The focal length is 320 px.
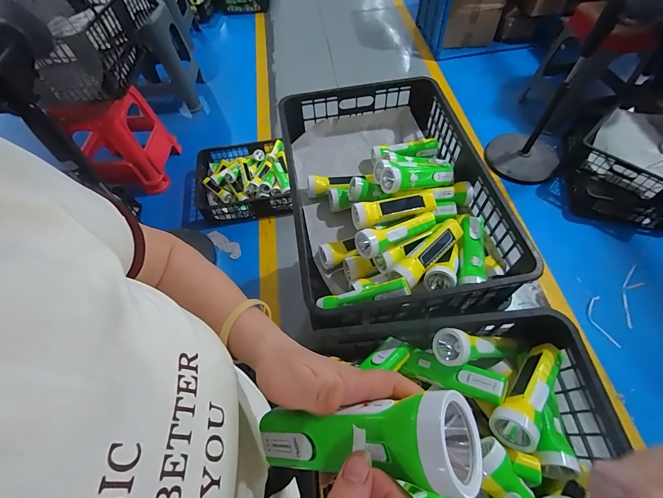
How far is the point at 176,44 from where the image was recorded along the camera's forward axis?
7.072 ft

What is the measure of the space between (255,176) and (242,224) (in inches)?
9.96

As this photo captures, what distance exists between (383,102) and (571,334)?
717 millimetres

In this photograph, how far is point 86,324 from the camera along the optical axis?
0.530ft

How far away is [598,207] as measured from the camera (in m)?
1.623

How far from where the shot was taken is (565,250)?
156.9cm

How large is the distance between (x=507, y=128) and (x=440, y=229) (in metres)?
1.894

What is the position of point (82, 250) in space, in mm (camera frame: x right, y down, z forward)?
(-138, 1, 178)

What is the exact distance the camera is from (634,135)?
1.698 metres

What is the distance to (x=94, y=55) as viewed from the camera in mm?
1191

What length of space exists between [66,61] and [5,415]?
150.3 cm

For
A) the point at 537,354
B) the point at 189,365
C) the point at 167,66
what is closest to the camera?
the point at 189,365

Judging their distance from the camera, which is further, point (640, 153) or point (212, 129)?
point (212, 129)

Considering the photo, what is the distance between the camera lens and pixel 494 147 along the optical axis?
6.199 ft

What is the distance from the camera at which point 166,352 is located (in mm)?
181

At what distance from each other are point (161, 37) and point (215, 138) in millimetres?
642

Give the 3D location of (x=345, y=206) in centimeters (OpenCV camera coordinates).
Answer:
(3.2, -10.1, 77.1)

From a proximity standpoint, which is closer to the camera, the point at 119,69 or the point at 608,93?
the point at 119,69

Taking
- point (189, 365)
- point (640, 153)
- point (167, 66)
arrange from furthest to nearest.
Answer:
point (167, 66), point (640, 153), point (189, 365)

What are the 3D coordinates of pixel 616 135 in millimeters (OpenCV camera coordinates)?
(1526, -606, 1722)

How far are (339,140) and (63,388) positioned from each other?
0.884m

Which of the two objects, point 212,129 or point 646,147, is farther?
point 212,129

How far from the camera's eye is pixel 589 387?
447 mm
